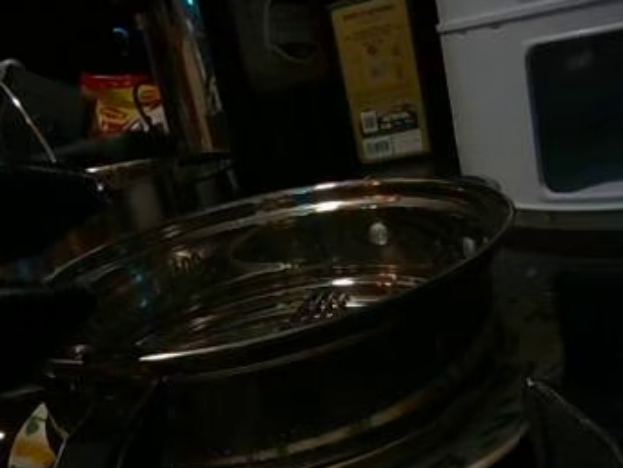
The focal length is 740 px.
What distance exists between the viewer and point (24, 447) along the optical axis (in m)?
0.230

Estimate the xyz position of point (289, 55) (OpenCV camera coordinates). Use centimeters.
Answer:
(-2.0, -15.6, 65.5)

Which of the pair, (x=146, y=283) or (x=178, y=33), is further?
(x=178, y=33)

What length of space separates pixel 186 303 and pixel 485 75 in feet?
0.734

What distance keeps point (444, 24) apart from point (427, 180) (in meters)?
0.204

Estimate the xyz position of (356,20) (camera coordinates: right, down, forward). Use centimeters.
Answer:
(3.9, -18.7, 66.5)

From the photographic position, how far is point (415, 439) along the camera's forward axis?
196mm

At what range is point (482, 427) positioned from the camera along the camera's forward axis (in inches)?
7.86

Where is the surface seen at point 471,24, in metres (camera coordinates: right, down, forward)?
(0.087, -0.114, 0.417)

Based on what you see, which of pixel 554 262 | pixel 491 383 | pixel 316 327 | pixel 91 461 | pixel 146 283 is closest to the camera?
pixel 91 461

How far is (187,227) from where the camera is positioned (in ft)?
0.988

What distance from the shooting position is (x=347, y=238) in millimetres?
301

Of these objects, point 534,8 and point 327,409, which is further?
point 534,8

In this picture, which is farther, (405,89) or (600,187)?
(405,89)

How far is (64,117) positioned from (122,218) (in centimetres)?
67.5

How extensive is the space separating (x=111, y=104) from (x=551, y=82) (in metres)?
0.720

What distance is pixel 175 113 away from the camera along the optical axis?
26.63 inches

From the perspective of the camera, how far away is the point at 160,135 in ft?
2.747

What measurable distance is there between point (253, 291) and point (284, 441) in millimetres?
118

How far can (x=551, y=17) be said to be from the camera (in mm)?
379

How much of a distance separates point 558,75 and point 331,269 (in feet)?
0.595

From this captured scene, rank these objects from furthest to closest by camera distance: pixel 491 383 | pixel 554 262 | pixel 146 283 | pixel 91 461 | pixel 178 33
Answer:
1. pixel 178 33
2. pixel 554 262
3. pixel 146 283
4. pixel 491 383
5. pixel 91 461

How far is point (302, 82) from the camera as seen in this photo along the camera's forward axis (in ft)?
2.186
